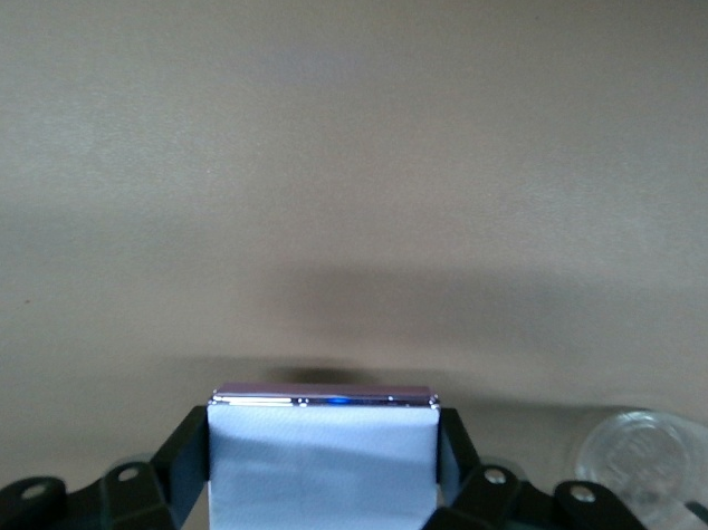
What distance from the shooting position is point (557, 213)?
0.189 meters

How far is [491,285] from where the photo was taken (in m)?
0.190

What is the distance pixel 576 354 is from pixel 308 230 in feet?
0.438

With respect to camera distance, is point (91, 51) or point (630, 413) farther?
point (630, 413)

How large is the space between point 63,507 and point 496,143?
19.0 cm

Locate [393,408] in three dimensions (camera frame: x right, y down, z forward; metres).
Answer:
(0.013, 0.046, 0.137)

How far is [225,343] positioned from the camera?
0.607ft

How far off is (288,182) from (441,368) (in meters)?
0.105

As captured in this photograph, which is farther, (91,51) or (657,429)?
(657,429)

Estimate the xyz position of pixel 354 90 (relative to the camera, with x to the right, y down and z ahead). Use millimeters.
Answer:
(0, -72, 179)

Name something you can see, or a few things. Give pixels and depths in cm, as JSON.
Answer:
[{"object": "phone", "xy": [323, 460], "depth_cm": 13.7}]

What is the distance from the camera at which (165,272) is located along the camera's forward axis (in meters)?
0.181

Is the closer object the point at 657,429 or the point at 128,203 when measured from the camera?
the point at 128,203

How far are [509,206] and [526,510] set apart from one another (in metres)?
0.123

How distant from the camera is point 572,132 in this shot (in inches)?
7.34

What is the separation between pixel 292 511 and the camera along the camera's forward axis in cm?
13.7

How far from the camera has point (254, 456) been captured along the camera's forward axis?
0.137 meters

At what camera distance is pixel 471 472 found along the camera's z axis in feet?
0.366
